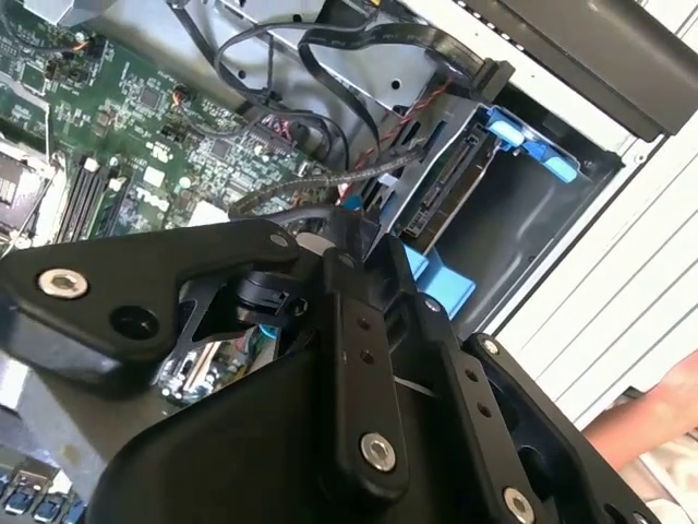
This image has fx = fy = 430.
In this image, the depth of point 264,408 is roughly 7.3 centimeters.
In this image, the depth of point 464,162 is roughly 20.2 centimeters.
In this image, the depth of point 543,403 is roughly 10.4 centimeters.
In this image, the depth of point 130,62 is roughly 30.1 centimeters.
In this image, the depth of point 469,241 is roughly 28.5 centimeters.
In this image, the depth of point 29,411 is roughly 6.5 centimeters.
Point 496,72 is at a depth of 15.0 centimeters.
